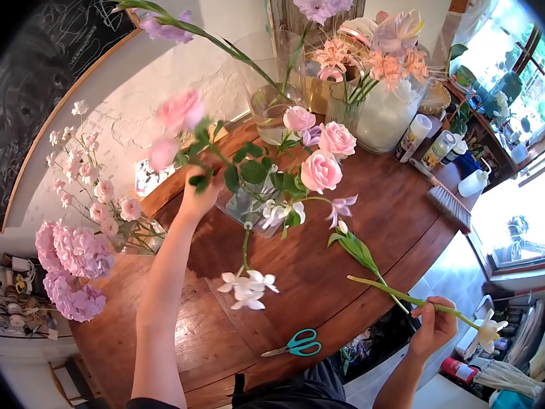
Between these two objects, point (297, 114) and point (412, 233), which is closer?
point (297, 114)

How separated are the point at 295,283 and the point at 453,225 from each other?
2.078 ft

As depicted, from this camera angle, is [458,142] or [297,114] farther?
[458,142]

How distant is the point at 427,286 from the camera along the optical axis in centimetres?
112.8

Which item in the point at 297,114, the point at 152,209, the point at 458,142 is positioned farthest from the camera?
the point at 152,209

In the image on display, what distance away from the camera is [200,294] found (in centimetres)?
65.2

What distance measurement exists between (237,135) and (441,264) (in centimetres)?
162.1

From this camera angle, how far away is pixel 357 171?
69.7 cm

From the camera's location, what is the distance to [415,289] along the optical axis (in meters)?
1.182

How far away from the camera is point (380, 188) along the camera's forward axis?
2.220 ft

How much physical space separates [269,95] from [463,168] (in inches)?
35.41

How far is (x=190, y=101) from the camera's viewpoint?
181mm

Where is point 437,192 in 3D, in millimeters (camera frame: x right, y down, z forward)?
(605, -55, 593)

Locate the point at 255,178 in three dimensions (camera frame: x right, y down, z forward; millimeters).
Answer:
(-25, -38, 306)

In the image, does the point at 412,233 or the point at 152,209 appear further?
the point at 152,209

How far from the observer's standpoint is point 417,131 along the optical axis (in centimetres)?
52.4

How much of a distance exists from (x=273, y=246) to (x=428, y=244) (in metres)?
0.548

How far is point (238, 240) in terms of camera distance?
69.5 cm

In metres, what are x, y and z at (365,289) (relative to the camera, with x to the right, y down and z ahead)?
(0.292, 0.265, 0.572)

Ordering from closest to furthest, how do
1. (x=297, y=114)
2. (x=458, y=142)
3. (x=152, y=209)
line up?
(x=297, y=114)
(x=458, y=142)
(x=152, y=209)

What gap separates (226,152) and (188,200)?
0.535 metres

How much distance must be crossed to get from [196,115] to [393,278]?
0.667m

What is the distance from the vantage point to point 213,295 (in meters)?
0.645
